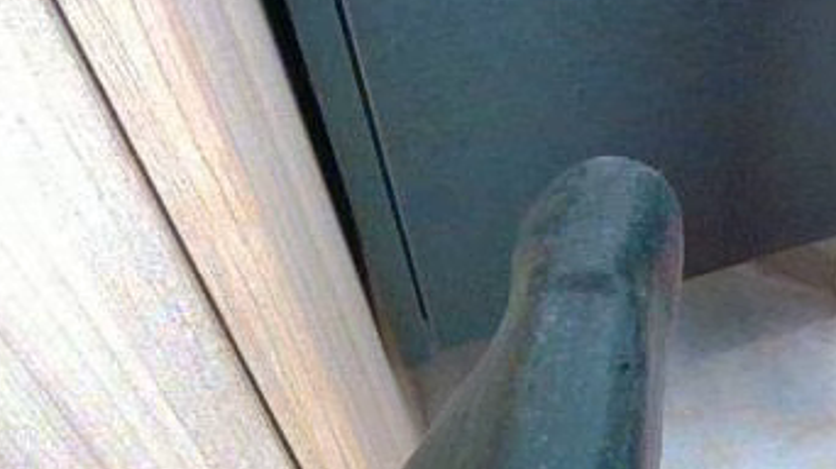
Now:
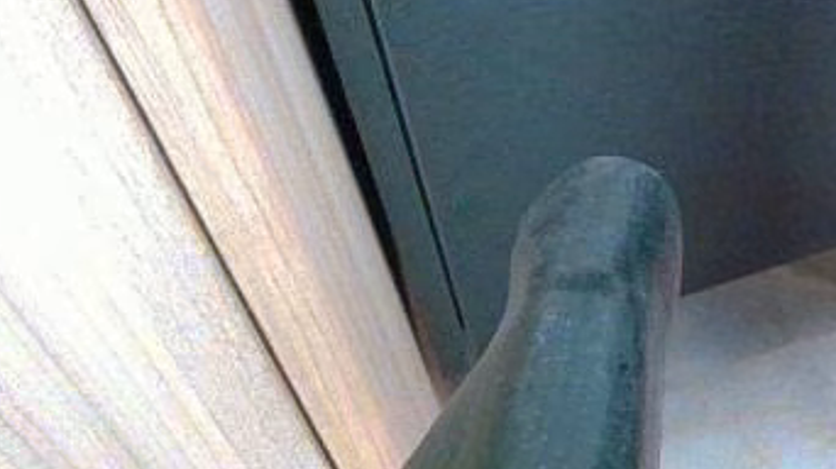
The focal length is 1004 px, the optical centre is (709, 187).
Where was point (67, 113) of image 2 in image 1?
[20, 82]
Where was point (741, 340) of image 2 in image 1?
[706, 338]
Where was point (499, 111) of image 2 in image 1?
[467, 99]
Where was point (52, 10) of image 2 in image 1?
out of view
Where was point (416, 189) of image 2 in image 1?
[380, 176]
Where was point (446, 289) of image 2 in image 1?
[408, 278]
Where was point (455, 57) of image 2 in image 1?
[423, 44]
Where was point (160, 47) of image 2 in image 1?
[118, 17]
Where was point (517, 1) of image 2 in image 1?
out of view
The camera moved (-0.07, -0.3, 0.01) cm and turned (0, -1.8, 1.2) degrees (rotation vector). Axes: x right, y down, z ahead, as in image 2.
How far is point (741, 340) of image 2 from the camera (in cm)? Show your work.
Same point in image 1: (706, 338)
Lens distortion: small
With the camera's turn undone = (706, 338) rotated by (0, 1.8, -1.2) degrees = (741, 338)
Disparity in y = 338 - 340 = -2 px, too small to triangulate
Estimated depth ~ 81.6 cm
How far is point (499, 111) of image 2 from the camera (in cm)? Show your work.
Same point in image 1: (467, 99)
Lens distortion: small
With the camera's turn undone = (467, 99) rotated by (0, 1.8, -1.2) degrees = (498, 104)
Disparity in y = 104 - 111 = -7 px, too small to triangulate
Estimated depth ~ 42.8 cm
